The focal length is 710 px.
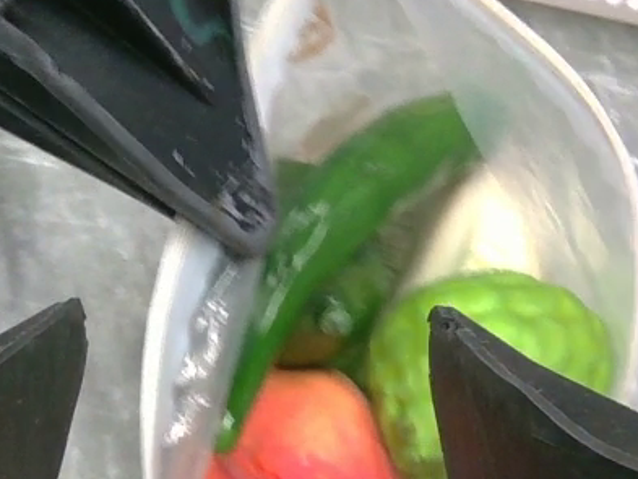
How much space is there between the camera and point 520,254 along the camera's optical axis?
21.9cm

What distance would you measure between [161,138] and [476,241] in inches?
4.29

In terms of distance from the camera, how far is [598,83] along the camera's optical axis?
0.450 meters

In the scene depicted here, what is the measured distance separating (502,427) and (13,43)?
3.84 inches

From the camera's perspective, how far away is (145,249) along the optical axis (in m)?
0.377

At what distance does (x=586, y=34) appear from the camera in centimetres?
46.0

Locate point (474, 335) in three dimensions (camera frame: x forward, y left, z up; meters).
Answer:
(0.126, -0.027, -0.017)

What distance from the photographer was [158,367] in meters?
0.149

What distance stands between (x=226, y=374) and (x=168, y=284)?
2.8cm

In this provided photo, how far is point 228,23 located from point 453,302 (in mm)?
98

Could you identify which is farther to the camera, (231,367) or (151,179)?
(231,367)

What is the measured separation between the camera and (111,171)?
0.151 meters

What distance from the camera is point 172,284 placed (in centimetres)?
15.5

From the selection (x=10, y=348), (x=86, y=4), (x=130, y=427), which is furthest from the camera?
(x=130, y=427)

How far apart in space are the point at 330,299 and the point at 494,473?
105 mm

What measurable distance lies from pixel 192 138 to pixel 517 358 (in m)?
0.080

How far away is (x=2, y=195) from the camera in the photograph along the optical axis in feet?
1.227

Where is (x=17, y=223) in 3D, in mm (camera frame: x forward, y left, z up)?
(371, 163, 9)

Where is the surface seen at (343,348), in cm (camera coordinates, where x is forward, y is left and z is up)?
(20.8, -0.7, -3.2)

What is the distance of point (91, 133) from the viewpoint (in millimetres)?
133

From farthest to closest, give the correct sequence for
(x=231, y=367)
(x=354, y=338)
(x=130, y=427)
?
(x=130, y=427), (x=354, y=338), (x=231, y=367)

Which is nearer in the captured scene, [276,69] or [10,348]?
[10,348]
